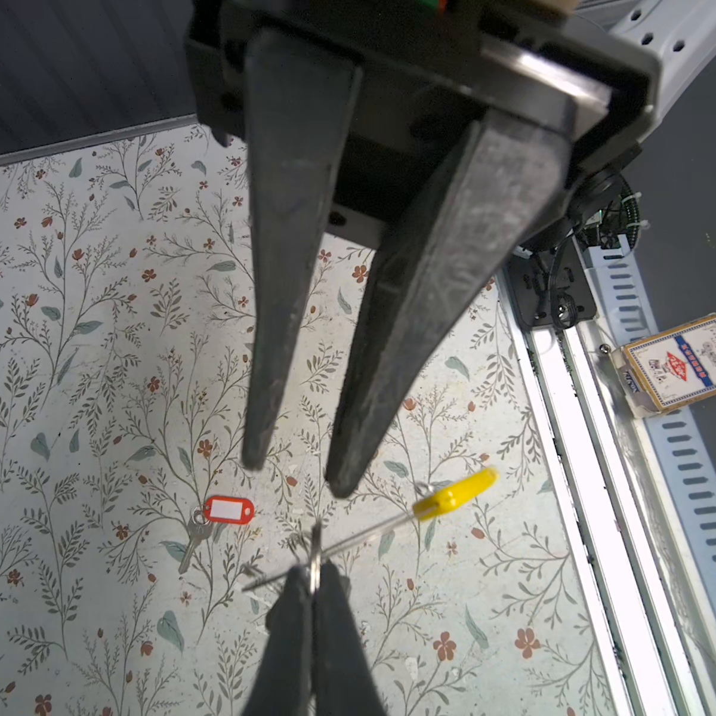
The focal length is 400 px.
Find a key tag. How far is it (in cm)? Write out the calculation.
Pixel: (232, 511)
Edges: (203, 507), (254, 513)
Span in the image = sqrt((254 - 203)^2 + (513 - 507)^2) = 51 px
Physical span ≈ 4.9 cm
Distance = focal length * physical span / span in the image = 400 * 4.9 / 51 = 38.4 cm
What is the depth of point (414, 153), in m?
0.09
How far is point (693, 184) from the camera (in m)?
0.42
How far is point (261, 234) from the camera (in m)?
0.08
